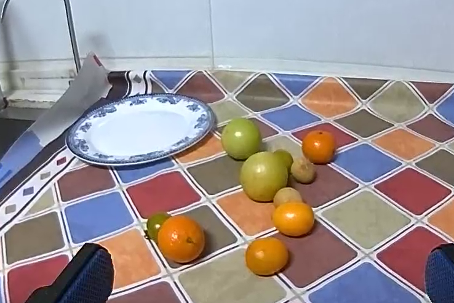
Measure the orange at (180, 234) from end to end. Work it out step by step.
Real size ≈ 4.1 cm
Edge pixels: (180, 215), (180, 263)
Apparent size = 263 − 215 = 48 px
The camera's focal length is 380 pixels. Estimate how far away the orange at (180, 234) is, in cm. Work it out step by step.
Distance from the camera = focal length × real size ÷ apparent size = 380 × 4.1 ÷ 48 = 32.5 cm
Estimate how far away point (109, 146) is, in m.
0.495
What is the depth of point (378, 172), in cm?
43.7
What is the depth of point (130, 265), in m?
0.309
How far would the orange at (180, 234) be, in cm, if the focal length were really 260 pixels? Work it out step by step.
Distance from the camera = focal length × real size ÷ apparent size = 260 × 4.1 ÷ 48 = 22.2 cm
